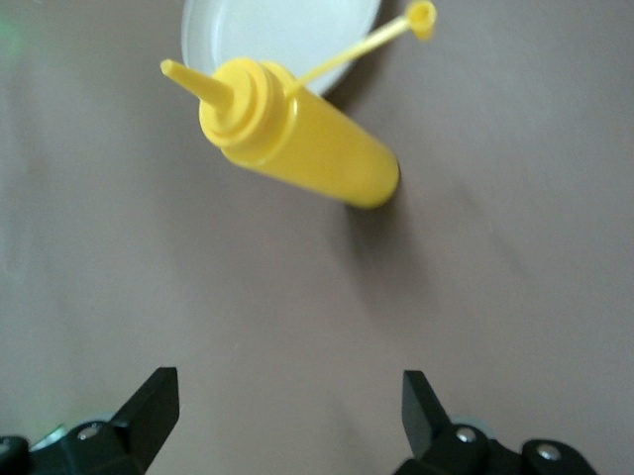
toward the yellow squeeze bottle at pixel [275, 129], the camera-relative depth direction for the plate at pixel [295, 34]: closer
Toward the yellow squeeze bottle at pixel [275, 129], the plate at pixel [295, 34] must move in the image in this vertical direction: down.
